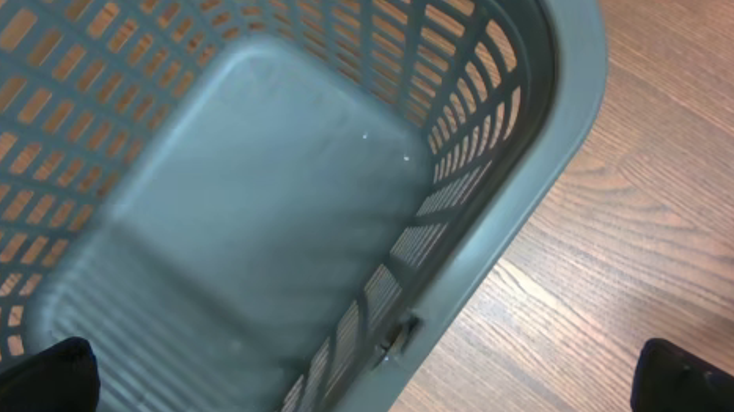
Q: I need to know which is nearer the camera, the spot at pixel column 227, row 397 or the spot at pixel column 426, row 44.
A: The spot at pixel column 426, row 44.
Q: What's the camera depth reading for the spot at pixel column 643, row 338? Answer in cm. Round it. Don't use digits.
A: Forty-five centimetres.
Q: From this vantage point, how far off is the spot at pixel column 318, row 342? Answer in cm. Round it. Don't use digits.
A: Forty-four centimetres.
